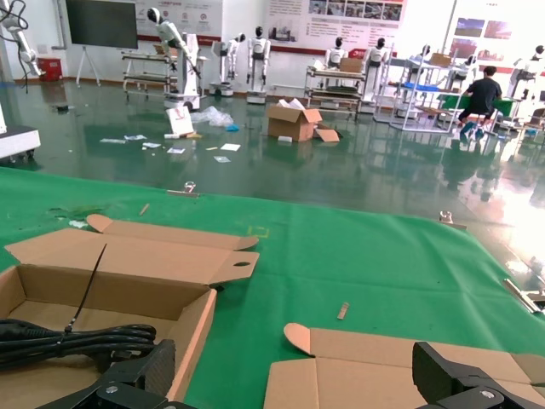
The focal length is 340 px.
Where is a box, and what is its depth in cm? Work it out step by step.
Position in the image: (292, 123)
Opposite edges: (269, 122), (313, 125)
Size in pixels = √((313 - 269)² + (125 - 122)²) = 44 px
Physical size ≈ 53.8 cm
Distance from the camera = focal length · physical size / size in pixels = 340 · 53.8 / 44 = 415.7 cm
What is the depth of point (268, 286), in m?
0.479
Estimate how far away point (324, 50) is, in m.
5.325
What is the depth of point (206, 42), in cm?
551.6
